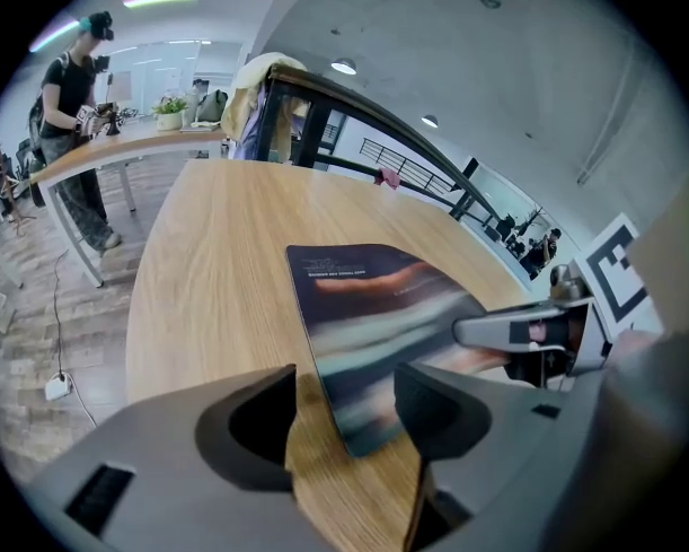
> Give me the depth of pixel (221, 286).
Pixel (221, 286) sits about 12.3 centimetres away.
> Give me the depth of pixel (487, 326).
Pixel (487, 326) sits about 11.1 centimetres away.
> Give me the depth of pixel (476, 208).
Pixel (476, 208) sits about 452.5 centimetres away.
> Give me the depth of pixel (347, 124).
Pixel (347, 124) sits about 568.7 centimetres away.
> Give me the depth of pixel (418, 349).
Pixel (418, 349) sits about 13.6 centimetres away.
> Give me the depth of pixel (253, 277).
Pixel (253, 277) sits about 14.1 centimetres away.
